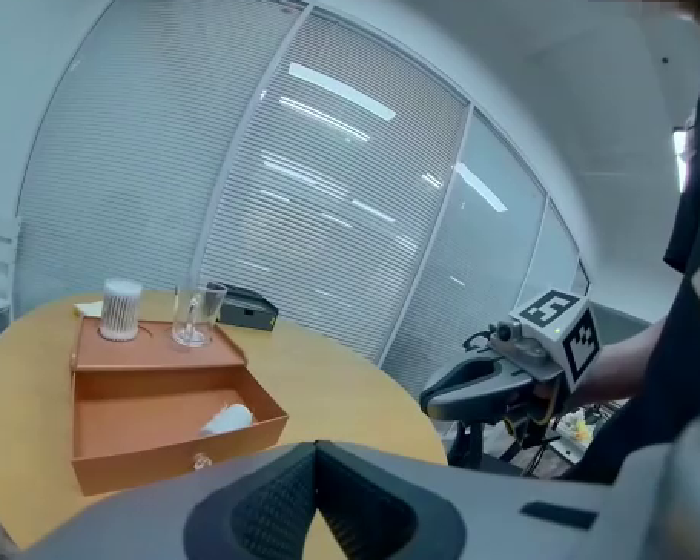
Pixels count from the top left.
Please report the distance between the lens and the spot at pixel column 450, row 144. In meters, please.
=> It's 1.321 m away.
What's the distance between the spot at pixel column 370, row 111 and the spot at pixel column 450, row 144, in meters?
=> I'd say 0.530 m.
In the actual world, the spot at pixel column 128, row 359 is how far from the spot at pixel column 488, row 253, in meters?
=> About 1.851 m apart.
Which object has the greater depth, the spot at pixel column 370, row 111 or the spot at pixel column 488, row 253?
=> The more distant is the spot at pixel column 488, row 253.
